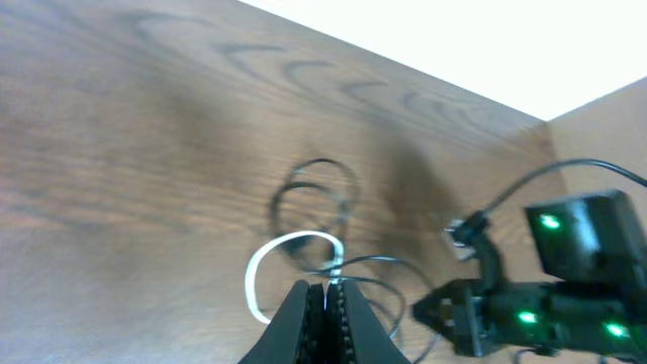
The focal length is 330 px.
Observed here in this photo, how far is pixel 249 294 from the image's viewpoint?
14.29 inches

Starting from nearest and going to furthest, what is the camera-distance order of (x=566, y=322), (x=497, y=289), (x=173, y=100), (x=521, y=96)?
(x=566, y=322), (x=497, y=289), (x=173, y=100), (x=521, y=96)

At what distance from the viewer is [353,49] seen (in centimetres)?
58.5

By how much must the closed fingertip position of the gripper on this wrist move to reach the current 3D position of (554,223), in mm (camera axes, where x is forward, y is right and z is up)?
(160, 180, 1)

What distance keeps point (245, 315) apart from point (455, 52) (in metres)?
0.593

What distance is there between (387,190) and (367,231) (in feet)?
0.271

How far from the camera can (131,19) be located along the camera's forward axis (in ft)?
1.274

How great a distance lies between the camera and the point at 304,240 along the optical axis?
0.419 m

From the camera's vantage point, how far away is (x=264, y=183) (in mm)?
414

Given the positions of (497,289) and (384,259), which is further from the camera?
(384,259)

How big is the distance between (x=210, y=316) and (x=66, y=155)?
0.212 m

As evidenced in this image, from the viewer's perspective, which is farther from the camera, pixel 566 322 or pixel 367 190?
pixel 367 190

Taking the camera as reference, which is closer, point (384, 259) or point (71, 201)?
point (71, 201)

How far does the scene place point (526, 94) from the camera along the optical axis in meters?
0.799

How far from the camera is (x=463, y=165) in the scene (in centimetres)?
65.0

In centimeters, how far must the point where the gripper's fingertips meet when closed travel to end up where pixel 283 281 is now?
30.8

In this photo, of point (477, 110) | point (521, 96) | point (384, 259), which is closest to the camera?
point (384, 259)

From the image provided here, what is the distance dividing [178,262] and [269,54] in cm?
31.5

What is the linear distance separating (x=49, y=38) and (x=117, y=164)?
0.149m

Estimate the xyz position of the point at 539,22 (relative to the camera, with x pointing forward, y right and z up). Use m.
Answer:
(0.579, 0.380, 0.285)

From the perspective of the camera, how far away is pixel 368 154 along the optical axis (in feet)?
1.721

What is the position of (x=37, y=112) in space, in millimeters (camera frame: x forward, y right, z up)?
(312, -277, 67)

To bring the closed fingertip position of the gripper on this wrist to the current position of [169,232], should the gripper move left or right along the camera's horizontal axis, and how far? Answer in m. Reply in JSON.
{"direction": "left", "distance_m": 0.162}

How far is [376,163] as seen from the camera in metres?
0.528

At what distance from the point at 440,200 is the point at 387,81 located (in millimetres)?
238

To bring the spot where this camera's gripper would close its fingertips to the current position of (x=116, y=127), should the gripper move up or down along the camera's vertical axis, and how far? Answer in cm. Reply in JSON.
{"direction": "up", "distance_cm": 9.2}

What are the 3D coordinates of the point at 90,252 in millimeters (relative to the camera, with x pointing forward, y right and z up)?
(300, -217, -64)
